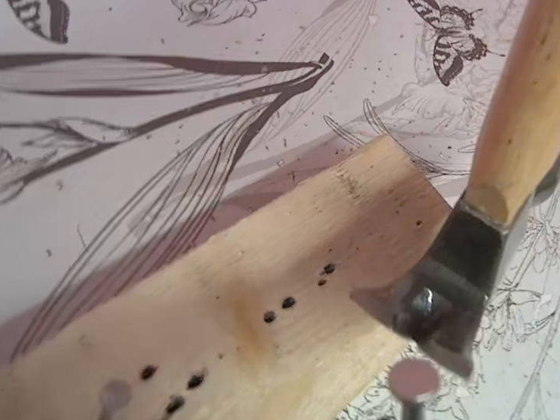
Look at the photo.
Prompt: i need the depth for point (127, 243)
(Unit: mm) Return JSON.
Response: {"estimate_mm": 260}

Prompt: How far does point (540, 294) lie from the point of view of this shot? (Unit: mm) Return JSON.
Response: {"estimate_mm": 269}

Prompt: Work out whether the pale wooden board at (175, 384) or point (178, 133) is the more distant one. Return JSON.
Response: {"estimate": "point (178, 133)"}

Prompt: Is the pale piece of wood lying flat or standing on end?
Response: The pale piece of wood is lying flat on the patterned surface.

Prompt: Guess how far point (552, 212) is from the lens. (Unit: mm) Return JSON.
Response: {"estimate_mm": 294}

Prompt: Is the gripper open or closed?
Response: Indeterminable; no gripper jaws are visible.

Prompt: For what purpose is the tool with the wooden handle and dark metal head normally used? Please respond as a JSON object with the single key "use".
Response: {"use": "driving nails"}

